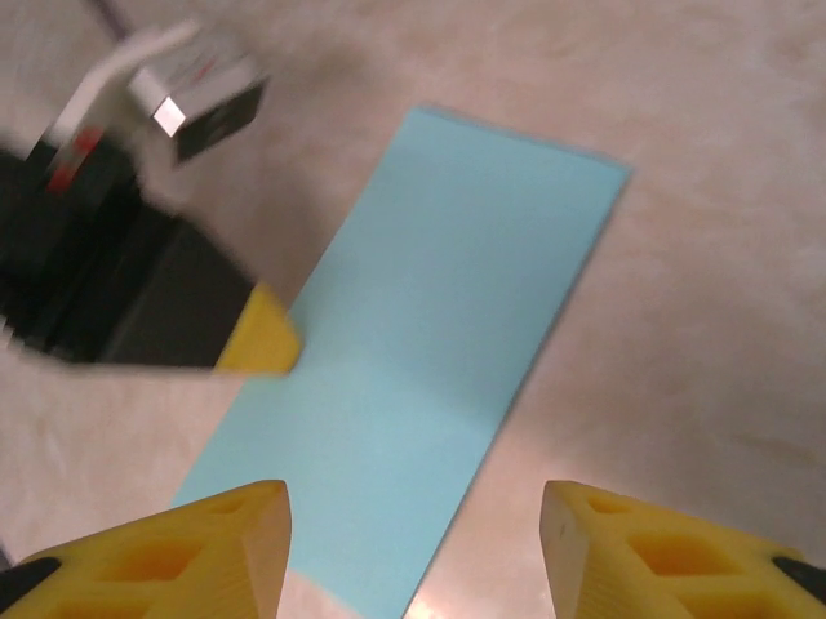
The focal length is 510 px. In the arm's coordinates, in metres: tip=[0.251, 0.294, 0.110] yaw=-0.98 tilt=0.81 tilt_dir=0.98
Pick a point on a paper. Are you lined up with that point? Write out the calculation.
Paper: pixel (426, 348)
Where the gripper would land if lowered straight down: (519, 483)
Gap right in the image ≈ -0.034 m
Gap up in the image ≈ 0.053 m
Image right, in the arm's axes = (cos(yaw), sin(yaw)) = (cos(-0.98), sin(-0.98)) = (0.557, -0.830)
Image up, in the arm's axes = (-sin(yaw), cos(yaw)) = (0.830, 0.557)
Move = gap right × image right + gap up × image up = -0.034 × (0.557, -0.830) + 0.053 × (0.830, 0.557) = (0.025, 0.058) m
New position = tip + move = (0.251, 0.294) + (0.025, 0.058) = (0.276, 0.352) m
Length of the move = √(0.025² + 0.058²) = 0.063 m
Lined up (within 0.02 m)? 0.063 ≥ 0.02, so no
